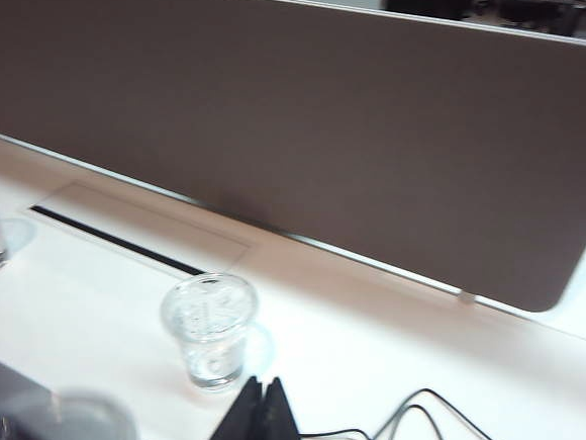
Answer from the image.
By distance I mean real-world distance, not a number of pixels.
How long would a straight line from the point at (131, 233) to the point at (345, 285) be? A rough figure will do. 0.35 m
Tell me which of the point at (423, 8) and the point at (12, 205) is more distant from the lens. the point at (423, 8)
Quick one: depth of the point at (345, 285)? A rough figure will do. About 0.65 m.
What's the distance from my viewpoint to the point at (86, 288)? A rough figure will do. The point at (86, 288) sits about 0.64 m away.
